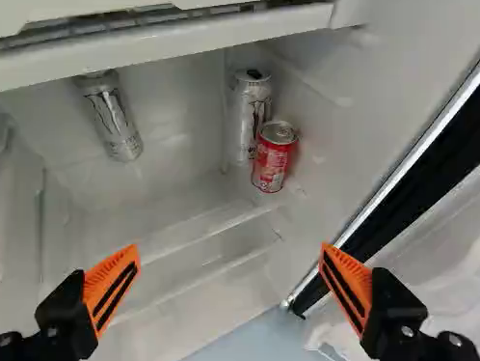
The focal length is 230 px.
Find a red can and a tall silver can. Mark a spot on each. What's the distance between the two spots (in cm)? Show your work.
Red can: at (274, 155), depth: about 31.5 cm
Tall silver can: at (250, 114), depth: about 33.0 cm
Gap across the image: about 7.0 cm
Depth gap = 33.0 - 31.5 = 1.5 cm
Distance = sqrt(gap across the image^2 + depth gap^2) = sqrt(7.0^2 + 1.5^2) = 7.2 cm
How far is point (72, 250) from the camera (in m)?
0.406
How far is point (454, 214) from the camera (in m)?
0.201
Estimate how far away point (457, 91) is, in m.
0.175
